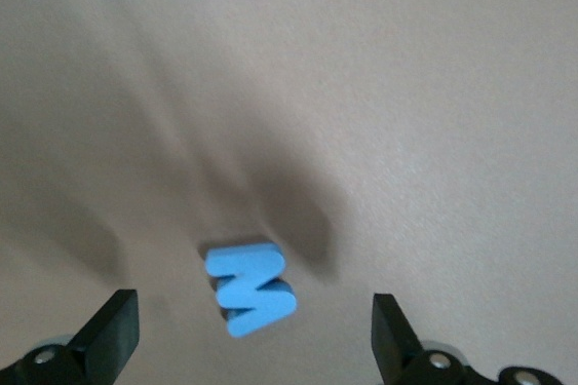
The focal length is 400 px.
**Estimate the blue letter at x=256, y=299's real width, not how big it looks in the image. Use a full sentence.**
Width-wise, the blue letter at x=256, y=299 comes in at 2.7 cm.

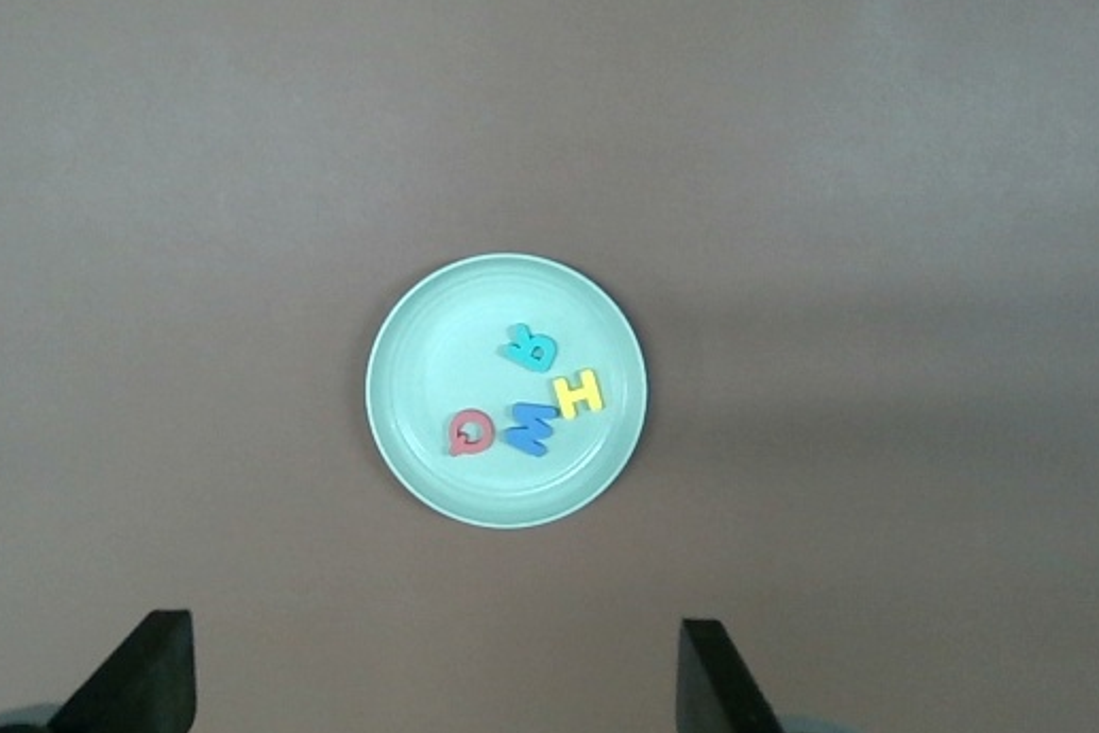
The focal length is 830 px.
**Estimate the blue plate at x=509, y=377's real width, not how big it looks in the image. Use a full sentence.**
Width-wise, the blue plate at x=509, y=377 comes in at 19.8 cm.

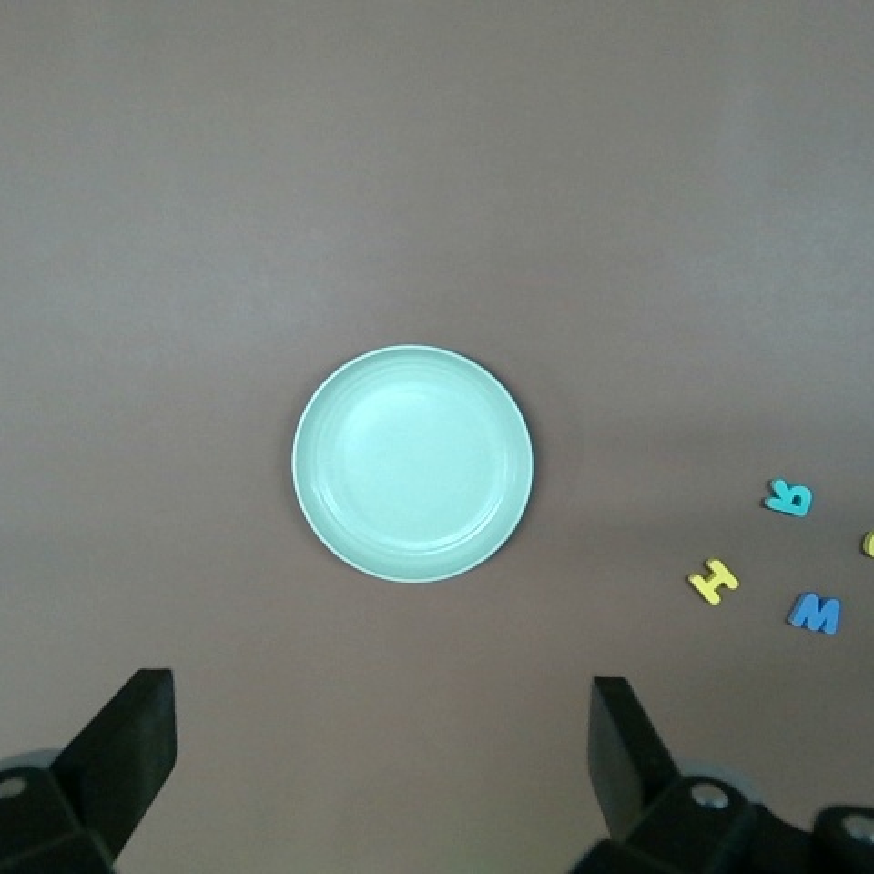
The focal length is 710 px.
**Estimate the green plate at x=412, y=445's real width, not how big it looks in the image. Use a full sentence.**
Width-wise, the green plate at x=412, y=445 comes in at 19.8 cm.

